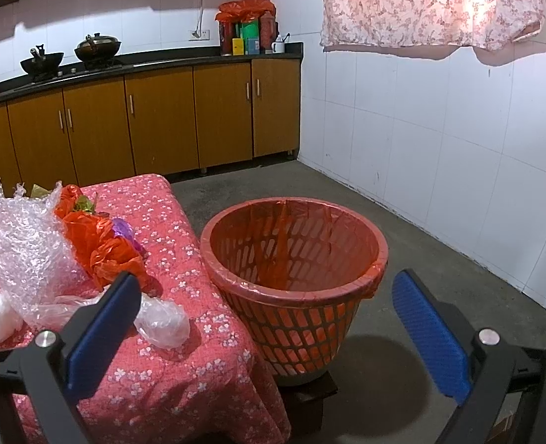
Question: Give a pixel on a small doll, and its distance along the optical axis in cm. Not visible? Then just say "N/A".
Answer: N/A

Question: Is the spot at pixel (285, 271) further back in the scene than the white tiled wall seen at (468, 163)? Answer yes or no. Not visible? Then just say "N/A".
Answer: No.

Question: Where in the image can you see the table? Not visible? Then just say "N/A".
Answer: (204, 354)

